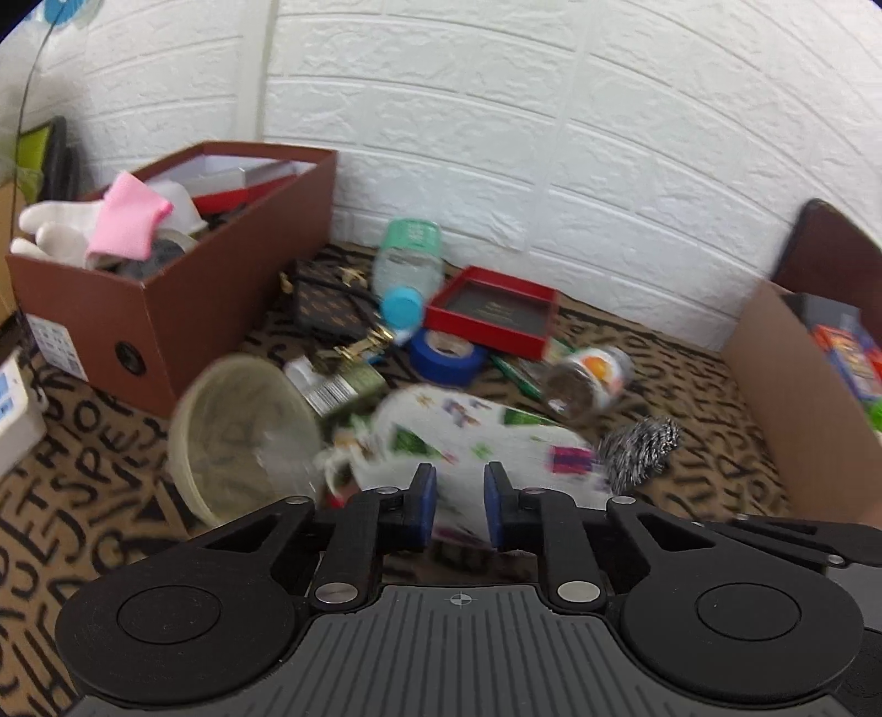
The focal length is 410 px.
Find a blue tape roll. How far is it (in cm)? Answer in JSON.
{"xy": [447, 356], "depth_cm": 30.2}
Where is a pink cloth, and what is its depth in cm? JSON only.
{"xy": [130, 218], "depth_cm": 19.8}
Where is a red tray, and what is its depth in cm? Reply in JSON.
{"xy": [496, 309], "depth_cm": 37.5}
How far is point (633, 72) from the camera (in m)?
0.298
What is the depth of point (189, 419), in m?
0.140
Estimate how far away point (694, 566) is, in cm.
6.1
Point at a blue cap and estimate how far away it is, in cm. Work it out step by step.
Position in the image: (402, 309)
Opposite edges: (380, 308), (423, 308)
Size in the image = 423 - 380 = 43 px
True size ≈ 3.2 cm
Distance from the camera = focal length · true size / size in the image = 410 · 3.2 / 43 = 30.5 cm
